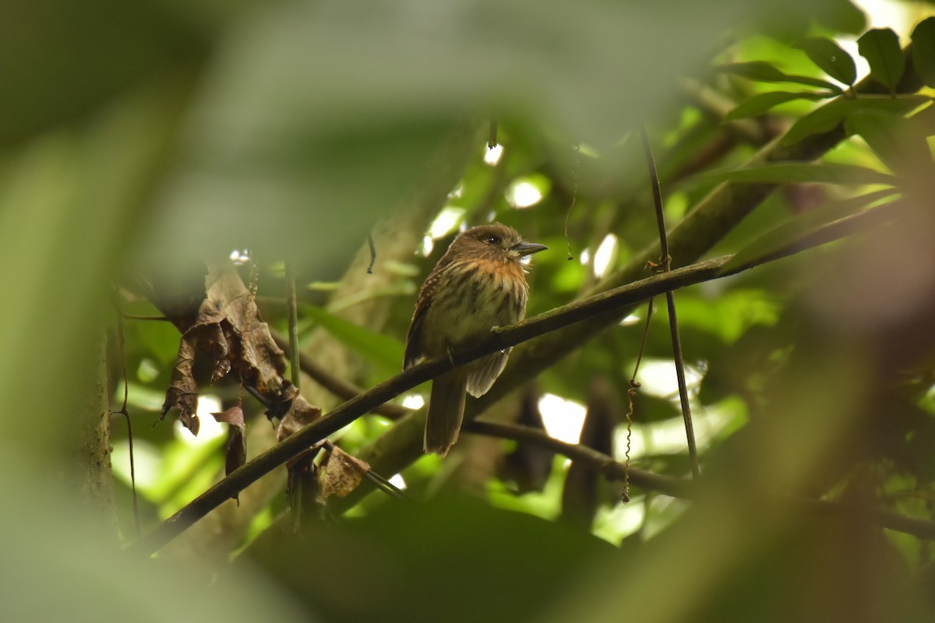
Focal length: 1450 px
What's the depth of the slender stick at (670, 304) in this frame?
106.3 cm.

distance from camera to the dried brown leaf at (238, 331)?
111.7 cm.

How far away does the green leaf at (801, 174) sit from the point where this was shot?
94.0 cm.

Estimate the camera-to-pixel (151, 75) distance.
47.6 cm.

